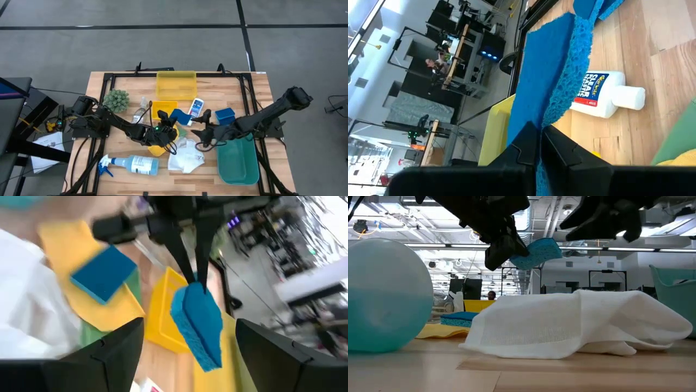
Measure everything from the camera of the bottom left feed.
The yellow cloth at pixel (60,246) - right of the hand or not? No
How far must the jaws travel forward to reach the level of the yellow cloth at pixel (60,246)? 18.0 cm
